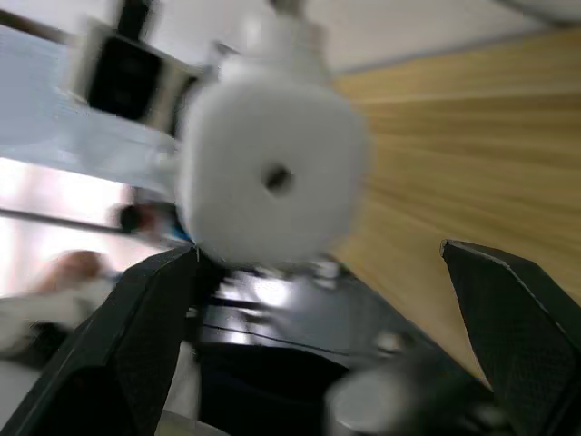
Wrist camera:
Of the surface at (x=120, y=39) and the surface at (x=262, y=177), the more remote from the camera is the surface at (x=120, y=39).
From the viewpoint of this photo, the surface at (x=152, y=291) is 0.072 meters away.
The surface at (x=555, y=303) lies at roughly 0.065 meters from the camera.
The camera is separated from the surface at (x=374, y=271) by 0.443 meters.
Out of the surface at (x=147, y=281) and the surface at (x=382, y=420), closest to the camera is the surface at (x=147, y=281).
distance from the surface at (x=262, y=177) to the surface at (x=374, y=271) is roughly 0.373 meters
